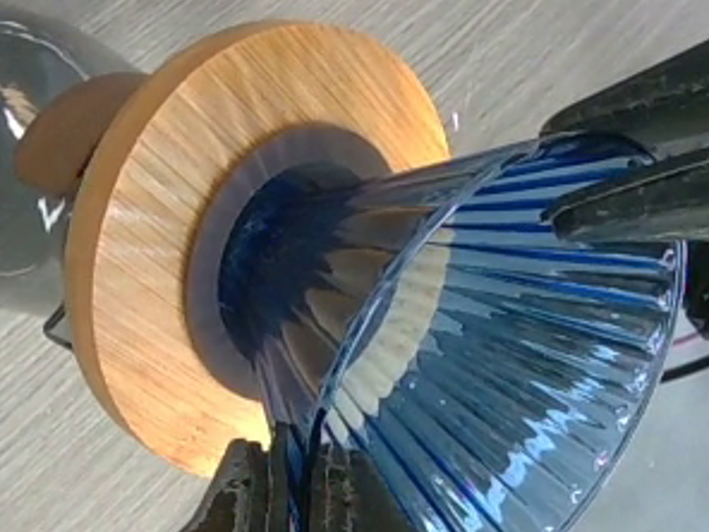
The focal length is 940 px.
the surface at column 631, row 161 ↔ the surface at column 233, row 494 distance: 9.2 cm.
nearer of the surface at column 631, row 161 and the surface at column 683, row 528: The surface at column 631, row 161.
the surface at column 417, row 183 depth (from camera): 15.6 cm.
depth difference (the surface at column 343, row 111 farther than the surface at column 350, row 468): 7.3 cm.
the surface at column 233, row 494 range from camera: 11.2 cm.
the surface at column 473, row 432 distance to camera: 20.3 cm.
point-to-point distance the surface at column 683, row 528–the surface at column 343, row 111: 70.7 cm.
